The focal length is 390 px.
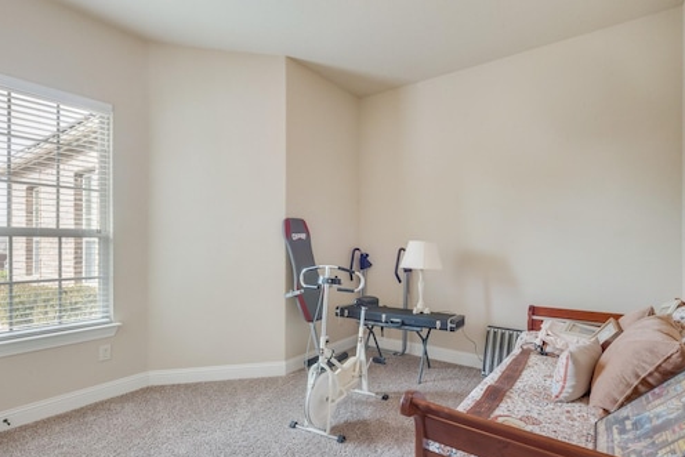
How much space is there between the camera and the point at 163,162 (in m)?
3.41

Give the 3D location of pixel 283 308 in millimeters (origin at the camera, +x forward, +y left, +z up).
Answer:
(3560, 518, -731)

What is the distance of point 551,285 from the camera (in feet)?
10.5

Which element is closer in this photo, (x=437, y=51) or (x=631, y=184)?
(x=631, y=184)

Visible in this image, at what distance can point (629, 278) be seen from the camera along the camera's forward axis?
2.88 m

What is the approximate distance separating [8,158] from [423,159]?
326 centimetres

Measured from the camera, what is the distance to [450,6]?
112 inches

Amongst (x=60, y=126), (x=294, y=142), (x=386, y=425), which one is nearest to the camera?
(x=386, y=425)

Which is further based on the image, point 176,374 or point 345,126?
point 345,126

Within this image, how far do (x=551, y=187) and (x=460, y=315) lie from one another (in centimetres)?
136

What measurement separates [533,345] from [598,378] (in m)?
0.90

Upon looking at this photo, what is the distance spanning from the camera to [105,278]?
316 cm

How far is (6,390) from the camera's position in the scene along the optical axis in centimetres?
263

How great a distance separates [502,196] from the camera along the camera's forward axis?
138 inches

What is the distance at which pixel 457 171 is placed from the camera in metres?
3.79

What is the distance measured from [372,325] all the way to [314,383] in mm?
1159

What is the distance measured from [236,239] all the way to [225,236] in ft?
0.31

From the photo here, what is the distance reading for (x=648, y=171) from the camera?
2.83 m

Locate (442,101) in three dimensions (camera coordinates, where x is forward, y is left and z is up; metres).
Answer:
(3.92, -1.01, 1.25)

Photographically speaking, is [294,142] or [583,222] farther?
[294,142]

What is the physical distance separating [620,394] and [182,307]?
3.13 m

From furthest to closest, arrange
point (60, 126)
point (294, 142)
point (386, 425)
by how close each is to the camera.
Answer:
1. point (294, 142)
2. point (60, 126)
3. point (386, 425)

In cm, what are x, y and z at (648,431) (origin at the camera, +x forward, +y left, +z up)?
(125, -106, -70)
